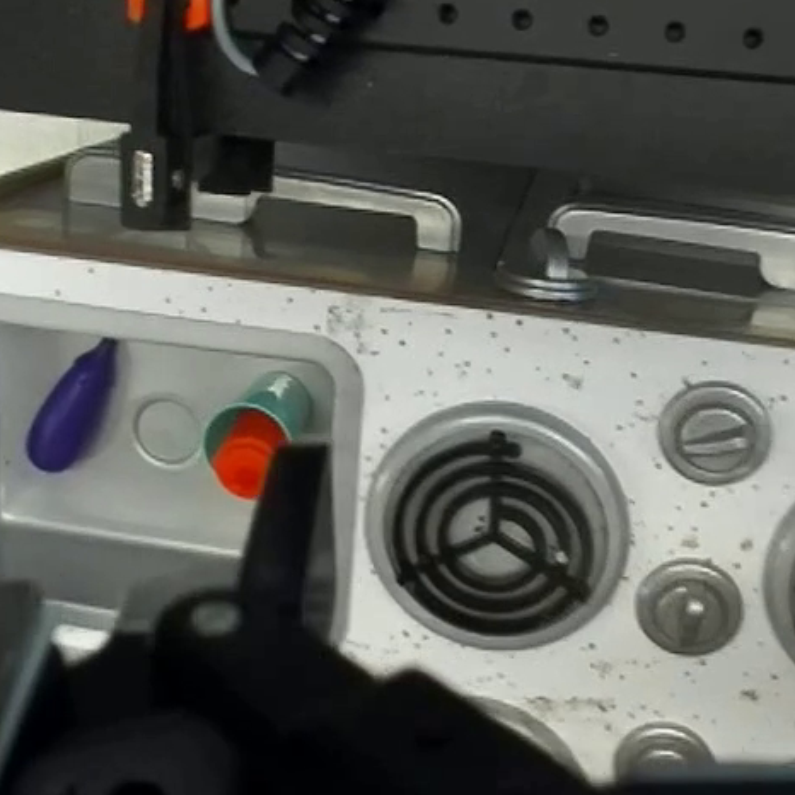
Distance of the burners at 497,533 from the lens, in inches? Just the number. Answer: 24.4
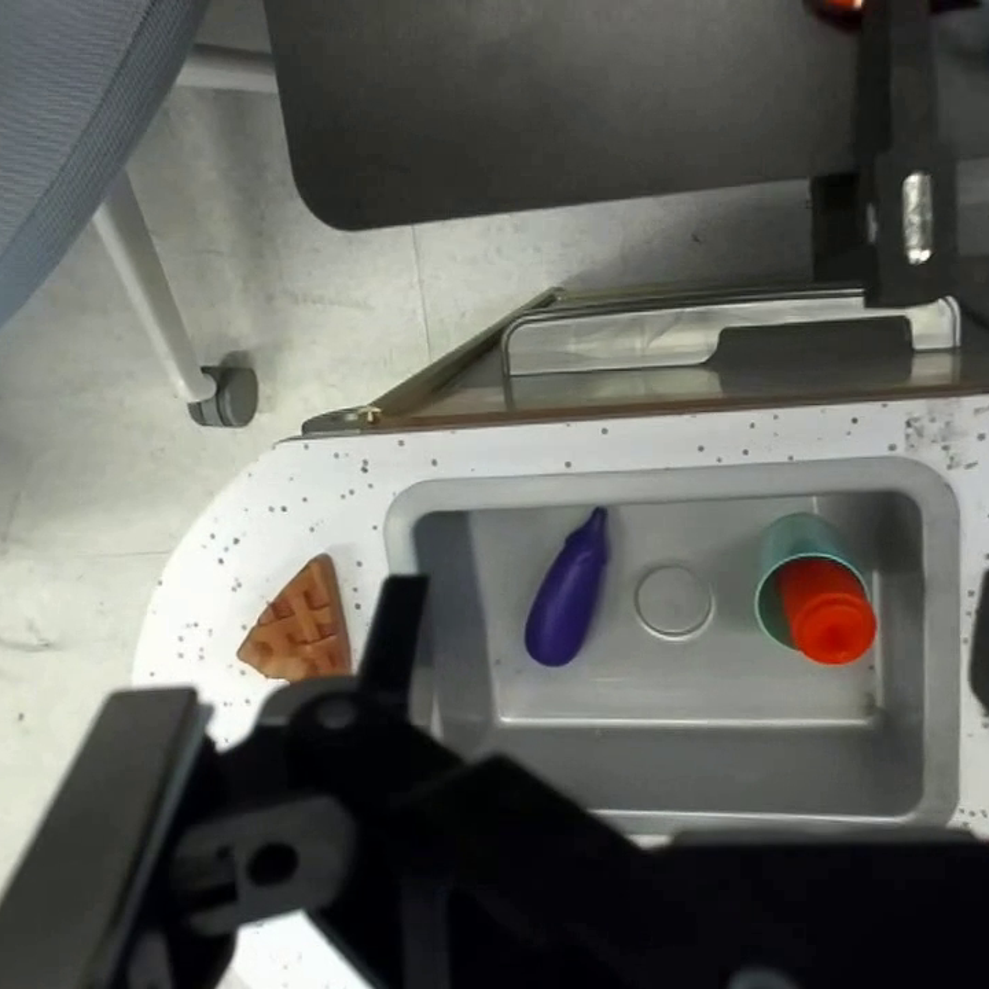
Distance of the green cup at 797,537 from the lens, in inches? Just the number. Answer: 18.5
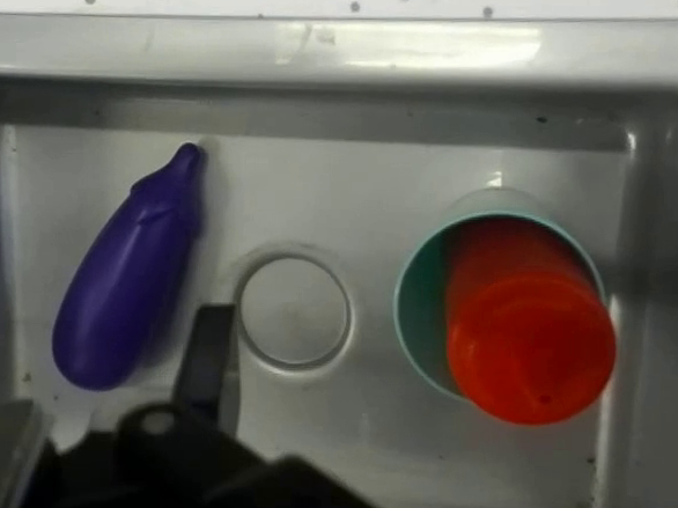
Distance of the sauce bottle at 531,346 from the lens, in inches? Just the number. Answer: 6.1
